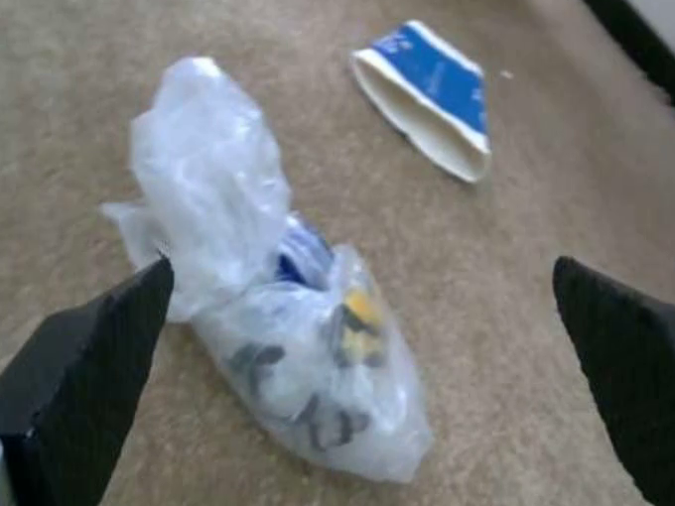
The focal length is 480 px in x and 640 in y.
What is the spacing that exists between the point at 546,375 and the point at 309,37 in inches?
9.78

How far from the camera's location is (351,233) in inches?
11.22

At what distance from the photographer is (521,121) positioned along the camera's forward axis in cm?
48.1

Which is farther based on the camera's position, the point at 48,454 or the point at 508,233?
the point at 508,233

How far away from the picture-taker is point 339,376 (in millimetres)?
190

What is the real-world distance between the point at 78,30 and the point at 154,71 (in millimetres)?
42

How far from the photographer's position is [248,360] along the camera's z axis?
7.53 inches

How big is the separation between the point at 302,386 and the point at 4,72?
183mm

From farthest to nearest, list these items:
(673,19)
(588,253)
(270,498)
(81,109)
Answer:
(673,19), (588,253), (81,109), (270,498)

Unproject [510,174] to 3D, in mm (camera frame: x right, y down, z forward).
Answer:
(146, -50, 415)

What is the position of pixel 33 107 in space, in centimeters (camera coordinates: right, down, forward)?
(-14.5, -5.2, 22.7)

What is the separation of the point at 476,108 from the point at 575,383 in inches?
6.99

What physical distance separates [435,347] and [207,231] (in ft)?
0.46

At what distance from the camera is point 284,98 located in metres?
0.32

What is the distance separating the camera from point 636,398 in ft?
0.33

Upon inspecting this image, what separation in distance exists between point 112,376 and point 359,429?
123mm

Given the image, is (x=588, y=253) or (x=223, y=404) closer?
(x=223, y=404)

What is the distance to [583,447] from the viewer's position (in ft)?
0.93

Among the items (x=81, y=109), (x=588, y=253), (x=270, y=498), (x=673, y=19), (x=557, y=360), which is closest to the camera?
(x=270, y=498)

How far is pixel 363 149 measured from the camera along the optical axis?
0.34 meters

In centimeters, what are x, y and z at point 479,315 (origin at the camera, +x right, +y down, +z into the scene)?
(8.8, 2.9, 30.2)

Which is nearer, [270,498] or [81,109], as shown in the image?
[270,498]

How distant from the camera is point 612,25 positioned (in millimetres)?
896
